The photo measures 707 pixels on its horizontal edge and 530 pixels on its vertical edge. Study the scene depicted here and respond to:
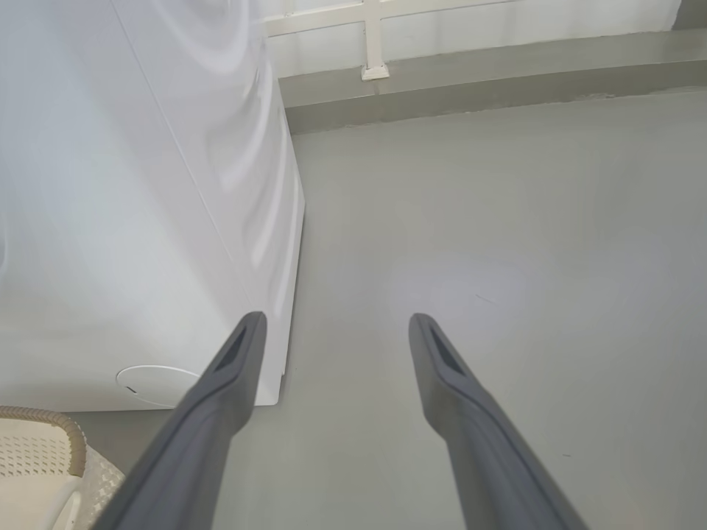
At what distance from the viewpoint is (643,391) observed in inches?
15.21

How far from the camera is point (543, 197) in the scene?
2.067ft

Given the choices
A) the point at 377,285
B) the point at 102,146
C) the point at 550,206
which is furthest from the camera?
the point at 550,206

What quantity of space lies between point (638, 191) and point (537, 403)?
0.45 m

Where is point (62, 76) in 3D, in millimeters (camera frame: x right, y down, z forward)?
(-127, -83, 143)

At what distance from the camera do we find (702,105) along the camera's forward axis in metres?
0.78

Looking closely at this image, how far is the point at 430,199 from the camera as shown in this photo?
66.1 cm

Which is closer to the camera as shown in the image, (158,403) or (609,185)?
(158,403)

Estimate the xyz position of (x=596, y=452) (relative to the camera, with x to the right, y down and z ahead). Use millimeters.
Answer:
(230, 178, 350)

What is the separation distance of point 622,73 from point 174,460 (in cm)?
110.3

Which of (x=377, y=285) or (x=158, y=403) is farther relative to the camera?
(x=377, y=285)

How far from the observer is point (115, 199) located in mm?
190

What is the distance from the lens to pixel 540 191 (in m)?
0.65

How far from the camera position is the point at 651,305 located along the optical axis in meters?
0.46

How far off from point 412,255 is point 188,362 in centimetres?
36.4

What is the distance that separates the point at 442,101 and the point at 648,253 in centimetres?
54.1

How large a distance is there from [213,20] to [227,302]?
0.24 metres

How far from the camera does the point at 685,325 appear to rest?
0.43m

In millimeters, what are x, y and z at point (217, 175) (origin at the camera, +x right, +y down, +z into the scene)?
(-110, -72, 281)

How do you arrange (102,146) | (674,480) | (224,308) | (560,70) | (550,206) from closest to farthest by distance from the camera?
(102,146), (224,308), (674,480), (550,206), (560,70)

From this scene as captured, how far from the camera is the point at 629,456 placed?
13.59 inches

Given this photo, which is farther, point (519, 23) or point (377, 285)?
point (519, 23)

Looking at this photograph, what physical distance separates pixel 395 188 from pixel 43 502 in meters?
0.68
